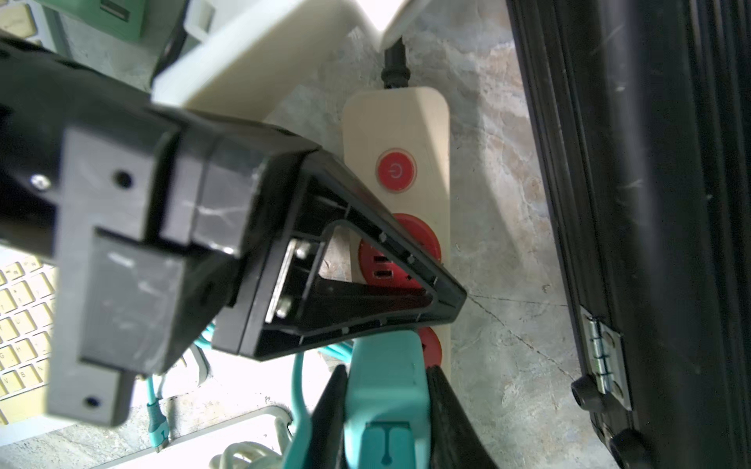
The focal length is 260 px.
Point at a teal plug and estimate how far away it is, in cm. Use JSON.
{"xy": [387, 386], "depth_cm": 7.7}
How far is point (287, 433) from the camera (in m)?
0.172
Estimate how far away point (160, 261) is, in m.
0.048
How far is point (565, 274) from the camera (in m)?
0.127
